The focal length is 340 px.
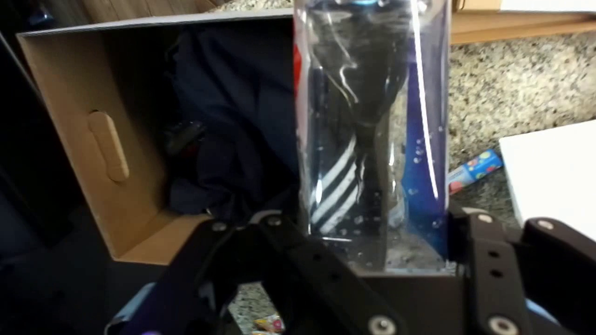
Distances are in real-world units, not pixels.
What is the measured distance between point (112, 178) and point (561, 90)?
2.185 ft

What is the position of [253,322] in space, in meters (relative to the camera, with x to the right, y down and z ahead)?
(-0.104, 0.347, 0.767)

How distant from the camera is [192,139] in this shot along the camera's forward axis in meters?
0.554

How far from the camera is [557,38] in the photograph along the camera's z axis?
482 millimetres

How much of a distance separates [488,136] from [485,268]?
54.3 centimetres

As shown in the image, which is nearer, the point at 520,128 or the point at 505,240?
the point at 505,240

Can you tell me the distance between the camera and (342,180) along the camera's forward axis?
0.486ft

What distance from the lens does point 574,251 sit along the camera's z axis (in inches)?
4.11

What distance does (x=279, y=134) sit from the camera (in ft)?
1.309

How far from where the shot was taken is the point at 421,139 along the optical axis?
0.466 feet

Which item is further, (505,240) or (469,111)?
(469,111)

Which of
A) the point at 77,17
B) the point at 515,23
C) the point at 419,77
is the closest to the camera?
the point at 419,77

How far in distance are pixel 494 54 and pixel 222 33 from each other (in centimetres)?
39.6

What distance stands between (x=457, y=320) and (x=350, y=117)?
0.285 feet

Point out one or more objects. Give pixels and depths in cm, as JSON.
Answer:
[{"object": "dark clothes", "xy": [228, 125], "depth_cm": 45.5}]

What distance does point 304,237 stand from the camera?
10.8cm

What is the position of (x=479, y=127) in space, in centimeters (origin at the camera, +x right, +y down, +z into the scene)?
(29.2, -6.6, 55.6)

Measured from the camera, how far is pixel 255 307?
0.745 metres
